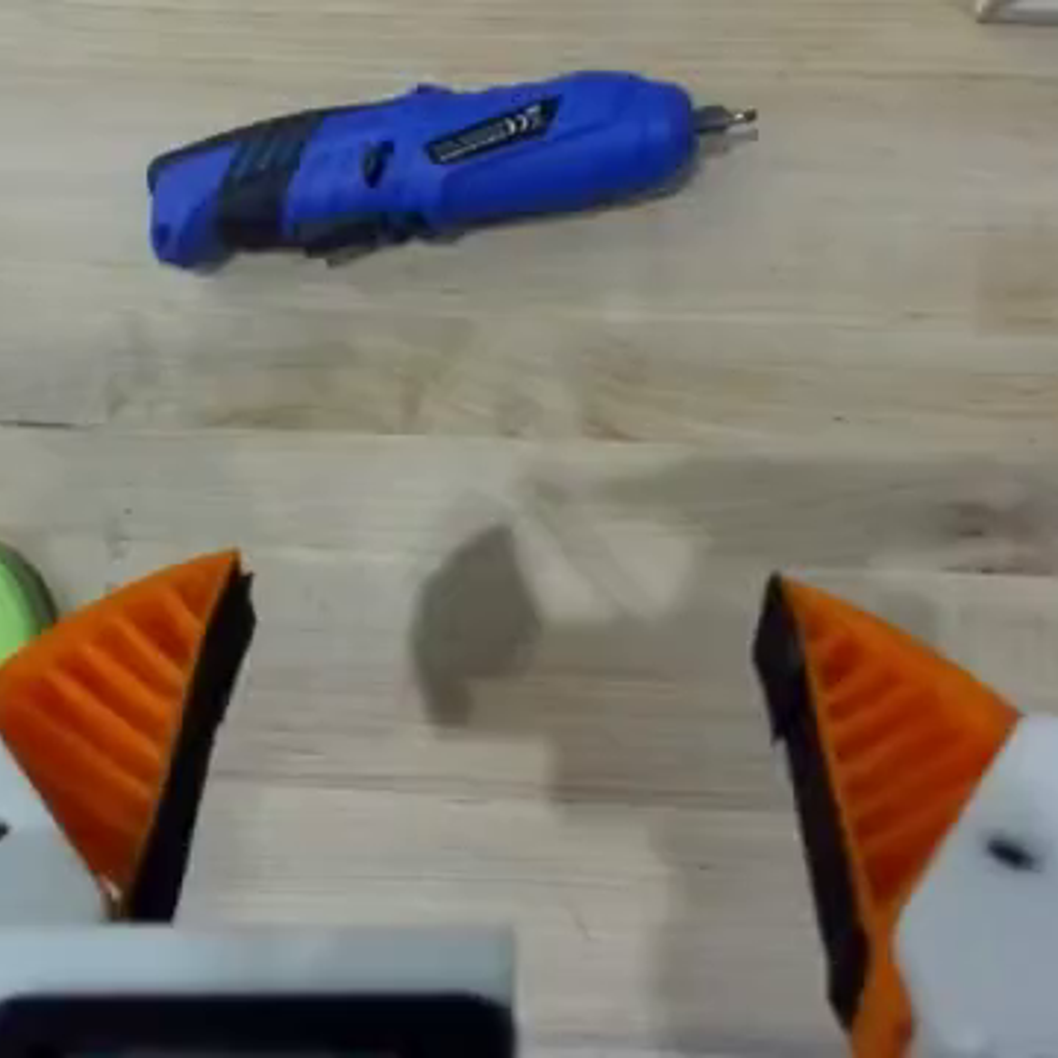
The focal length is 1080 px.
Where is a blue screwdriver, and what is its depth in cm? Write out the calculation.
Pixel: (415, 163)
Opposite edges: (150, 214), (717, 109)
Size in pixels = sqrt((717 - 150)^2 + (214 - 109)^2) = 577 px
True size: about 22.0 cm
Depth = focal length * true size / size in pixels = 1080 * 22.0 / 577 = 41.2 cm
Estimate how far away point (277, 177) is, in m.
0.39
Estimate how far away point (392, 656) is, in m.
0.42
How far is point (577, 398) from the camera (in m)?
0.42
